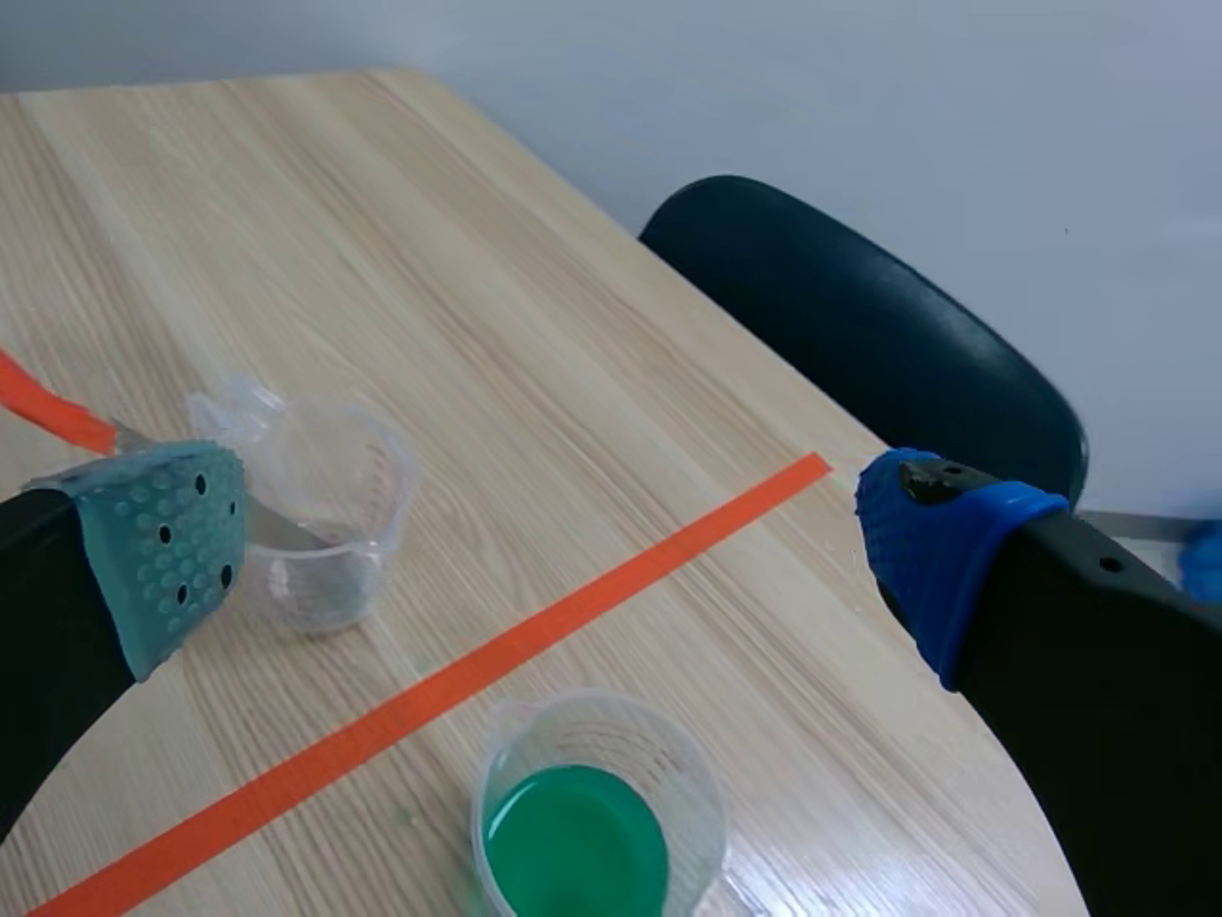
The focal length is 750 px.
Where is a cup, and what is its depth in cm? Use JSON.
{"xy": [333, 476], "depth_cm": 40.4}
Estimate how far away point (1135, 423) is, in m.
1.34
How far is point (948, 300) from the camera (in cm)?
59.4
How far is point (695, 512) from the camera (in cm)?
48.1
